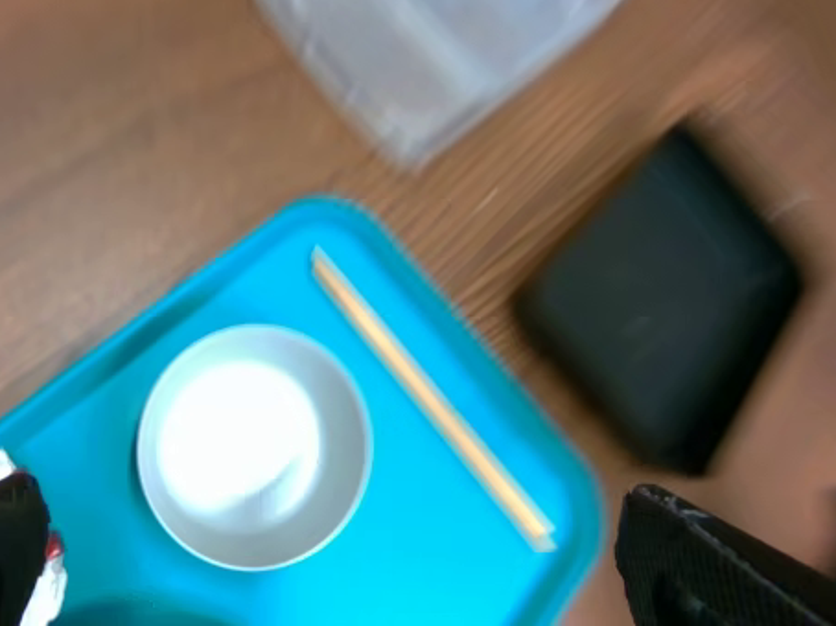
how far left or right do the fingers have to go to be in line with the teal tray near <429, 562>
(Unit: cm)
Just about 5.9 cm right.
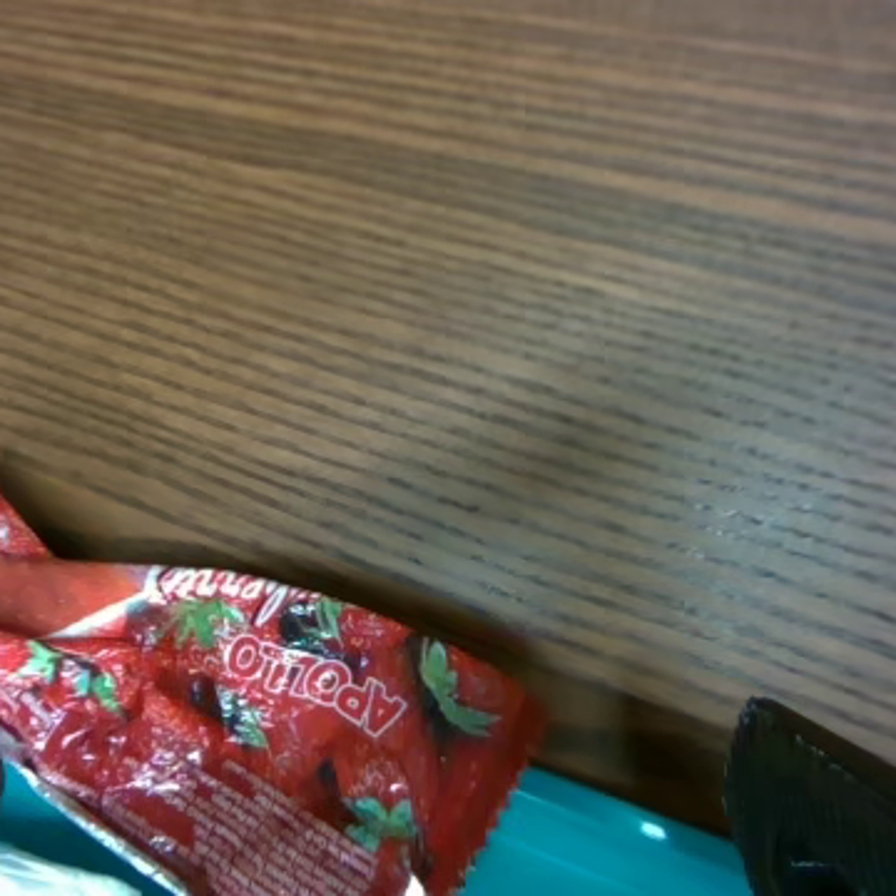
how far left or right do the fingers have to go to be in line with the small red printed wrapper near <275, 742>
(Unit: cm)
Just about 1.4 cm left.
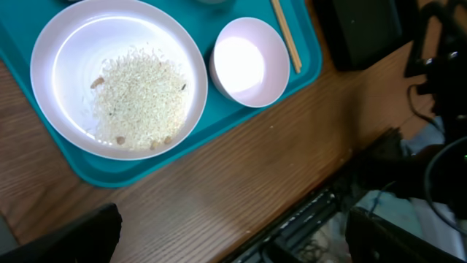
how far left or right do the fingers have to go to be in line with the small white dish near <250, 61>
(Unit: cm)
Just about 2.5 cm right.
